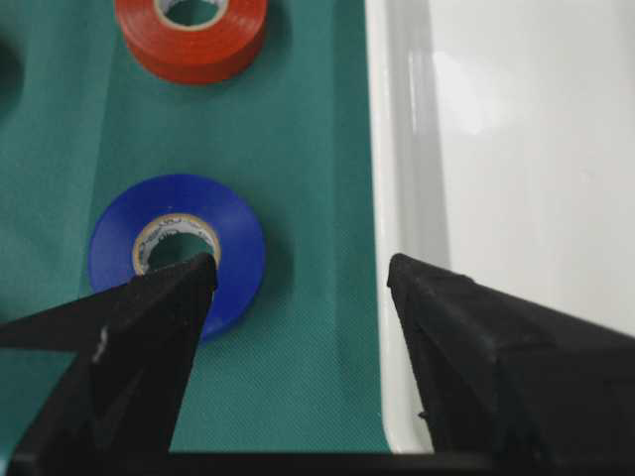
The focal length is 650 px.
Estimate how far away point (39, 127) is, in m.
0.311
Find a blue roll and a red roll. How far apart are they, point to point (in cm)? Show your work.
Blue roll: at (166, 205), depth: about 28.3 cm
Red roll: at (203, 54), depth: about 30.8 cm
Difference across the image: about 7.5 cm
Depth difference = 30.8 - 28.3 = 2.5 cm
Distance = sqrt(difference across the image^2 + depth difference^2) = sqrt(7.5^2 + 2.5^2) = 7.9 cm
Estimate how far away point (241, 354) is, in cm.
28.2
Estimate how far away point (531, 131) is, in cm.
32.7
